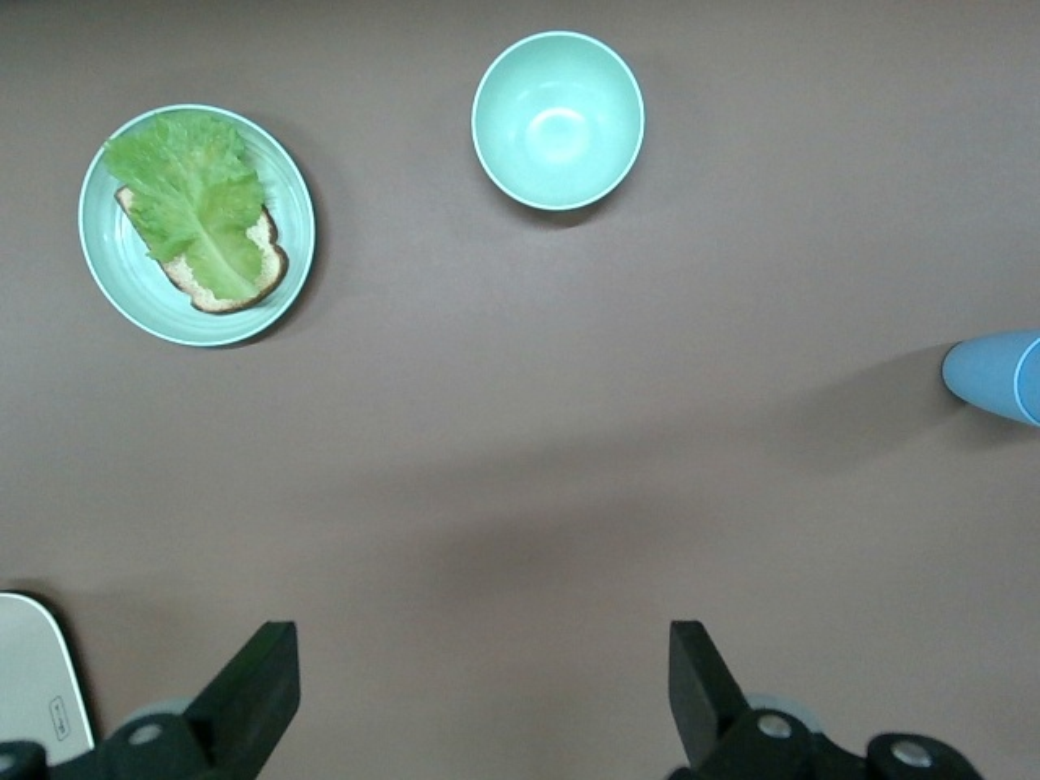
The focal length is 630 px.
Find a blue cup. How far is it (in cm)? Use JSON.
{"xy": [992, 369], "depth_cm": 49.6}
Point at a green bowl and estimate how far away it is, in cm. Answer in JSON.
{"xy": [558, 104], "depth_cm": 53.4}
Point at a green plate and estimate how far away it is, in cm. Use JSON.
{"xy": [132, 280], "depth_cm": 55.2}
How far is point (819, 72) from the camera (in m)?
0.537
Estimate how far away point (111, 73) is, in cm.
54.2
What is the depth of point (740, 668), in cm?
60.3
